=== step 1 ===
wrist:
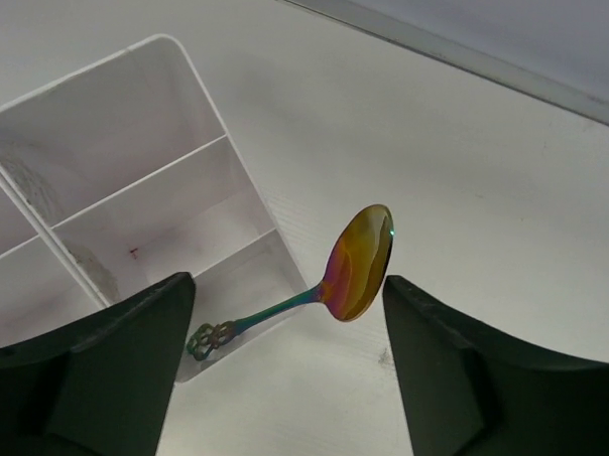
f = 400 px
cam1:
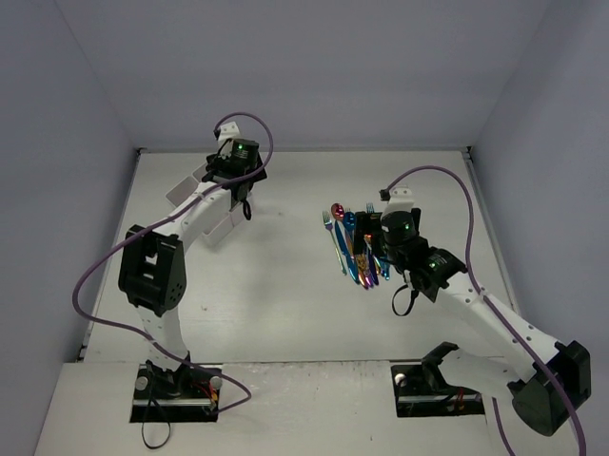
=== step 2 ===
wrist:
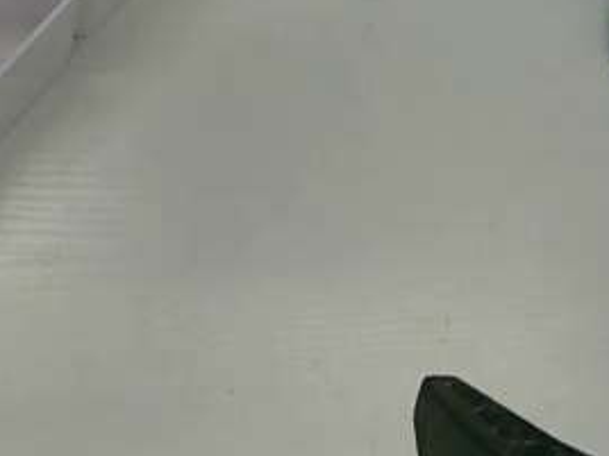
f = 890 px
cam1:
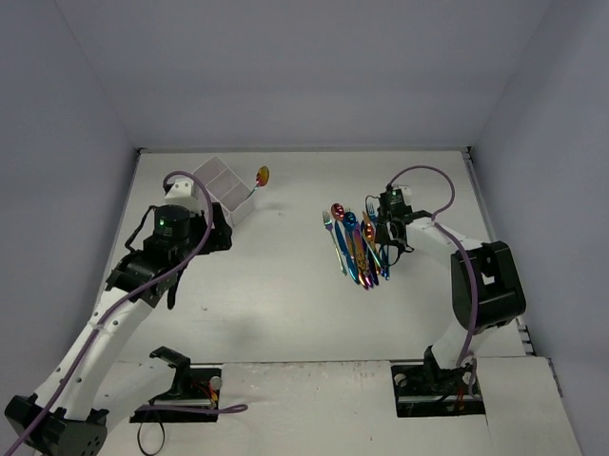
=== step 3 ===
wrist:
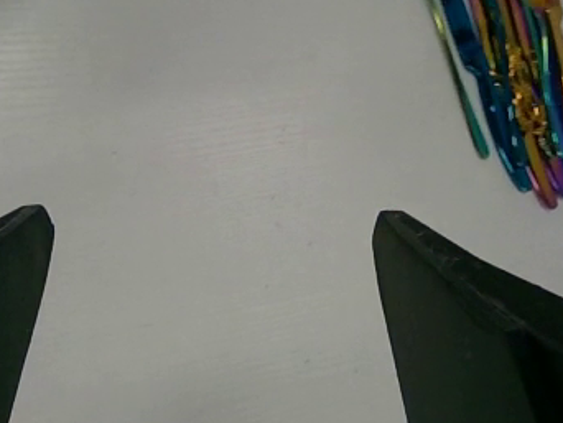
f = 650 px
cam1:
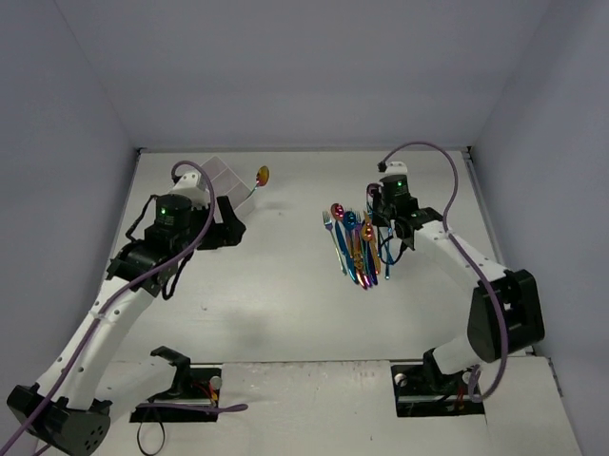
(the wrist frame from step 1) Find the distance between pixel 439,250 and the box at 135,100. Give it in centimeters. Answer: Approximately 24.1 cm
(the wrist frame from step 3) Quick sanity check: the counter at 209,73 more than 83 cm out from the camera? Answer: No
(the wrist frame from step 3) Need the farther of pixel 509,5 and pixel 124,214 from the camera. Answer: Pixel 509,5
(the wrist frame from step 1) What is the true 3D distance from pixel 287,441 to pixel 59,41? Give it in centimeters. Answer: Approximately 35.2 cm
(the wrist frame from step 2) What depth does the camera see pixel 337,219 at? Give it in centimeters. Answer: Approximately 40.3 cm
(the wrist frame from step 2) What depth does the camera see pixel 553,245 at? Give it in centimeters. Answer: Approximately 43.2 cm
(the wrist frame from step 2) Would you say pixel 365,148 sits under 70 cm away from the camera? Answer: Yes
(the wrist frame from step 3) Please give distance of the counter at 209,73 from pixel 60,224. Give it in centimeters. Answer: Approximately 12.8 cm
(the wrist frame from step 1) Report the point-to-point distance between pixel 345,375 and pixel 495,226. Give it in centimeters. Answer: Approximately 17.2 cm
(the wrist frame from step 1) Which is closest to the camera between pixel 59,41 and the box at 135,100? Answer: The box at 135,100
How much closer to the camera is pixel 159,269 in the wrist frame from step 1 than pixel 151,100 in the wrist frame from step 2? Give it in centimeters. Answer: 10.2 cm
